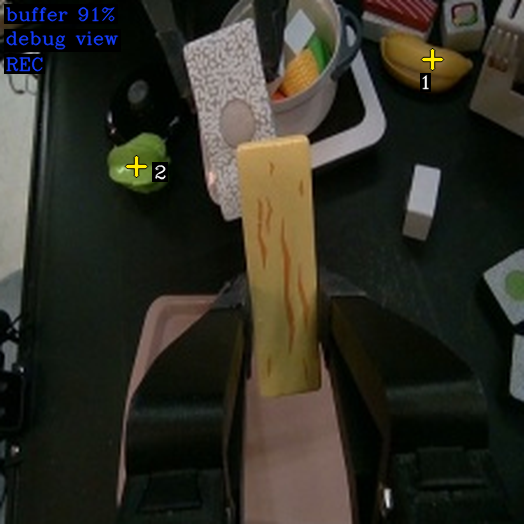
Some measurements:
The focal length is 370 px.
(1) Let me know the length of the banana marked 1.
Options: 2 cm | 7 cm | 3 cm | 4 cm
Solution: 7 cm
